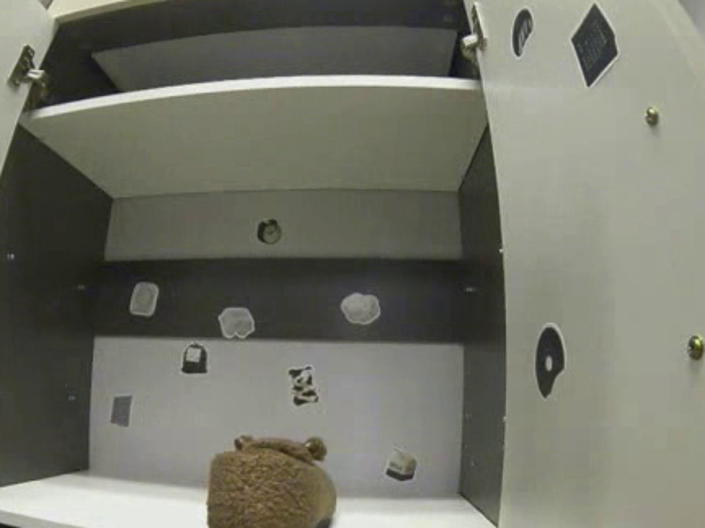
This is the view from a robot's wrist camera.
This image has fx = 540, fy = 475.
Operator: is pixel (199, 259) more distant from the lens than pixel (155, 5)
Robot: Yes.
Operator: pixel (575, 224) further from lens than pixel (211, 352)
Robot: No.
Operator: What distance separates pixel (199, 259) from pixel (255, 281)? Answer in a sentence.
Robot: Measured point to point, pixel (199, 259) and pixel (255, 281) are 8.9 centimeters apart.
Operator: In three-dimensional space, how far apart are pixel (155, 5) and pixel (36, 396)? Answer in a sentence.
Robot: The vector from pixel (155, 5) to pixel (36, 396) has a length of 53.0 centimeters.
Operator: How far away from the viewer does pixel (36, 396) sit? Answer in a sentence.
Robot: The distance between the camera and pixel (36, 396) comes out to 49.3 centimeters.
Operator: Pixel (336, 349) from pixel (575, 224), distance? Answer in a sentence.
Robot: Measured in 3D, the distance from pixel (336, 349) to pixel (575, 224) is 44.8 centimeters.
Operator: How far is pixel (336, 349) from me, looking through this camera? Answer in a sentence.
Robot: The depth of pixel (336, 349) is 66.0 centimeters.
